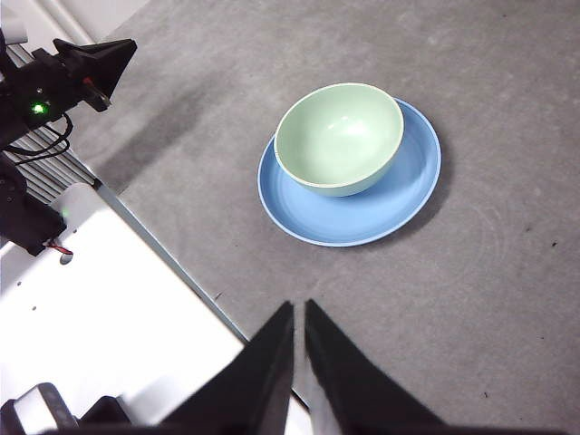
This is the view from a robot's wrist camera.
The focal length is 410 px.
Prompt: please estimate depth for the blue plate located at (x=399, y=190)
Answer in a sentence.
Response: The blue plate located at (x=399, y=190) sits 42.7 cm from the camera.

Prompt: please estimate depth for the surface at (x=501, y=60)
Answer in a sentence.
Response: The surface at (x=501, y=60) sits 47.8 cm from the camera.

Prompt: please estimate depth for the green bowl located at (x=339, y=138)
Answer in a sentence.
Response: The green bowl located at (x=339, y=138) sits 47.4 cm from the camera.

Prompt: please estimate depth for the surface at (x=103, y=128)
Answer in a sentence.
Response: The surface at (x=103, y=128) sits 61.9 cm from the camera.

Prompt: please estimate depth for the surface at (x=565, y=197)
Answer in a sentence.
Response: The surface at (x=565, y=197) sits 38.4 cm from the camera.

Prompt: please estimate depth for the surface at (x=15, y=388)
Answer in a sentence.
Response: The surface at (x=15, y=388) sits 44.9 cm from the camera.

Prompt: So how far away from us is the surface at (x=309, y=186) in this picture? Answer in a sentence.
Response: The surface at (x=309, y=186) has a depth from the camera of 40.6 cm.

